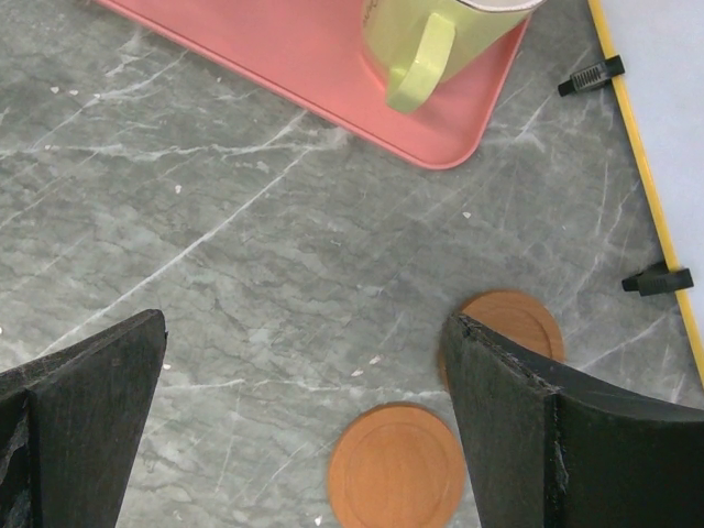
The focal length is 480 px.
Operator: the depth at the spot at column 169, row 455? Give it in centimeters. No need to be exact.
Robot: about 28 centimeters
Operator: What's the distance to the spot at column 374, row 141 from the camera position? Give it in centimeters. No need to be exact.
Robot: about 31 centimeters
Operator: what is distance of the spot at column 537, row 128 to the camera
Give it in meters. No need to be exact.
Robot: about 0.35 meters
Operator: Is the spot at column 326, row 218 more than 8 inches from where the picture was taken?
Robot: yes
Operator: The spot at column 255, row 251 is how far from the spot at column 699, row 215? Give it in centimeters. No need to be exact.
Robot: about 29 centimeters
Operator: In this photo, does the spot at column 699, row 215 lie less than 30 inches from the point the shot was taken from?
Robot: yes
